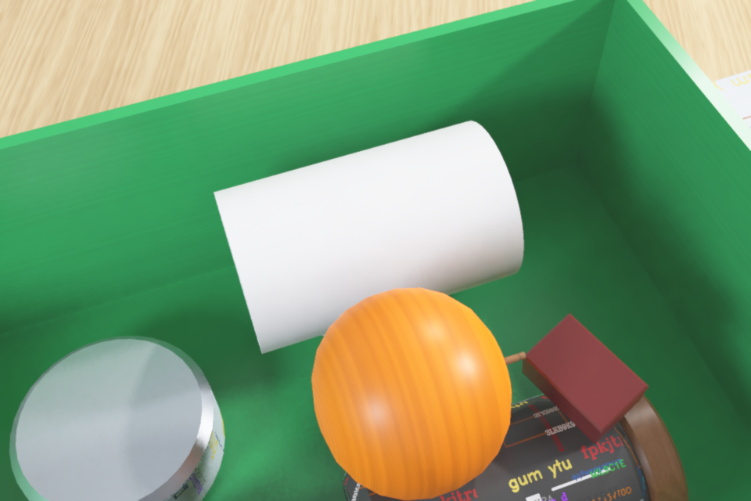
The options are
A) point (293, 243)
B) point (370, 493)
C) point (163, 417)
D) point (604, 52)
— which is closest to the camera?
point (370, 493)

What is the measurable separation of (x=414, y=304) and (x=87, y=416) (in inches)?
6.53

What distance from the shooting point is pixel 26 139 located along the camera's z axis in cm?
33.6

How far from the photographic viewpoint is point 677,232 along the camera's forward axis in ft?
1.279

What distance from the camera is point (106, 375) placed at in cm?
36.6

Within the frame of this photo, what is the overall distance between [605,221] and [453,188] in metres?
0.149

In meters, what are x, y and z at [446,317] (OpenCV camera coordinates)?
(0.022, 0.021, 0.268)

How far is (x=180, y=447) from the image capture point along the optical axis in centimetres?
34.6

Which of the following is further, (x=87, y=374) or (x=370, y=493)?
(x=87, y=374)

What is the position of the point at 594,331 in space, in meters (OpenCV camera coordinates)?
(0.106, 0.039, 0.411)

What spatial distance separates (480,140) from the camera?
34.4 centimetres

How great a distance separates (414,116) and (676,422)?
0.183m

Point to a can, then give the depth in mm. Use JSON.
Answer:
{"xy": [119, 426], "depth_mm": 352}

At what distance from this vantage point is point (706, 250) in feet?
1.214

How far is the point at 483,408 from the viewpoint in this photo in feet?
0.856

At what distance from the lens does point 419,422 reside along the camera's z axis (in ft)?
0.832

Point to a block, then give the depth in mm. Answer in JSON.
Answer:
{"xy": [583, 378], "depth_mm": 293}

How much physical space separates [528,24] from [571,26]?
0.024m

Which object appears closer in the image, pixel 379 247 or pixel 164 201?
pixel 379 247
